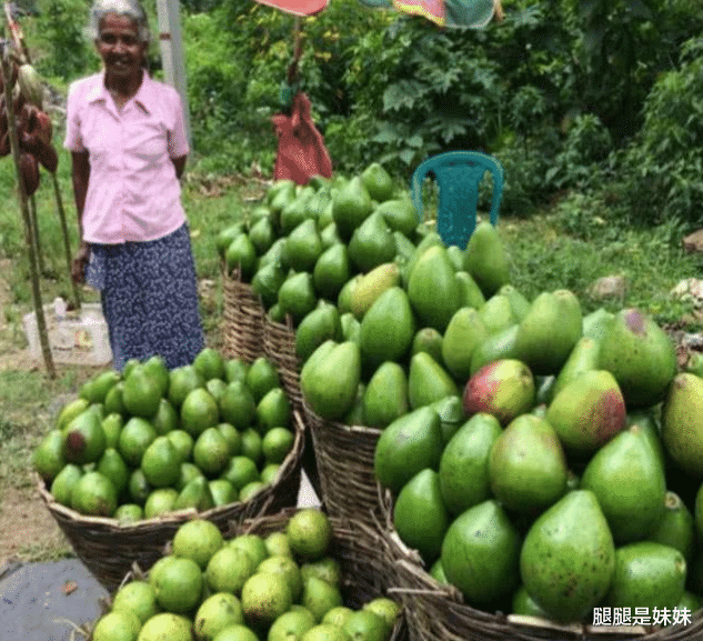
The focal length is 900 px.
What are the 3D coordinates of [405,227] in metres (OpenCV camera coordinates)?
(0.17, -0.30, 2.85)

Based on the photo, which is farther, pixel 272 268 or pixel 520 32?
pixel 520 32

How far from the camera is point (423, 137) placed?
888 centimetres

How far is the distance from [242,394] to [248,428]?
0.36 feet

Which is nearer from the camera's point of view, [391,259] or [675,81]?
[391,259]

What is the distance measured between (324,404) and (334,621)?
18.2 inches

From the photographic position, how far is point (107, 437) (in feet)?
8.13

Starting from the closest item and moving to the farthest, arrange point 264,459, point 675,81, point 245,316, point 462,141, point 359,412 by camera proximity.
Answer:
point 359,412 → point 264,459 → point 245,316 → point 675,81 → point 462,141

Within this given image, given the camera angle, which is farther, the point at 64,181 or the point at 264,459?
the point at 64,181

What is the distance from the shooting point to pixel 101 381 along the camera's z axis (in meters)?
2.67

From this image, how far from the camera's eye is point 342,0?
10.4 metres

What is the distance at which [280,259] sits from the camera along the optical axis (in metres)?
2.92

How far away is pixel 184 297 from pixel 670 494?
2.65m

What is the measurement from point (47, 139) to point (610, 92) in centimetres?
562

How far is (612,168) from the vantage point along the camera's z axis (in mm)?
7984

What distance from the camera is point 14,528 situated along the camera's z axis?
11.6 ft

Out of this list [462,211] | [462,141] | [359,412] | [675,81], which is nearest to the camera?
[359,412]

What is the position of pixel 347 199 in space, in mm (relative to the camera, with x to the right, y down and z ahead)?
(-14, -374, 2773)

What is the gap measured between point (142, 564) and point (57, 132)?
9230 millimetres

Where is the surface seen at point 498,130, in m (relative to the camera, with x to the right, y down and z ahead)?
(1.45, -1.88, 8.89)

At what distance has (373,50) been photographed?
9242 mm

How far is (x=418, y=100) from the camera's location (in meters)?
8.82

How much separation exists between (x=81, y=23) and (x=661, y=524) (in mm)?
13508
